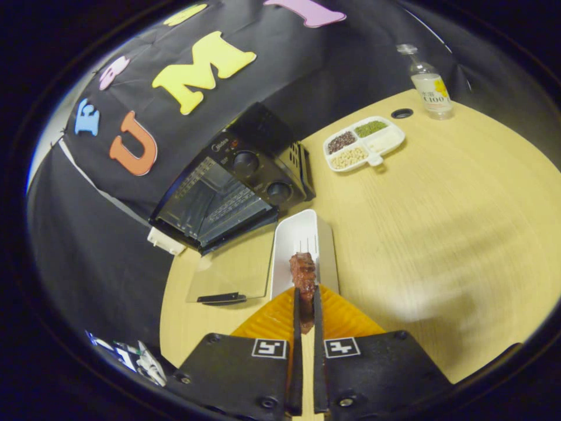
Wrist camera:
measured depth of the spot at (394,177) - 23.9 cm
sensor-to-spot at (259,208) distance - 35.4 cm
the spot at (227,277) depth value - 36.0 cm
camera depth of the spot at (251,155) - 23.6 cm
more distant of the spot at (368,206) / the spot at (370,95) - the spot at (370,95)
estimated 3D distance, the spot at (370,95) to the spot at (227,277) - 72.4 cm
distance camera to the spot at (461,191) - 14.7 cm
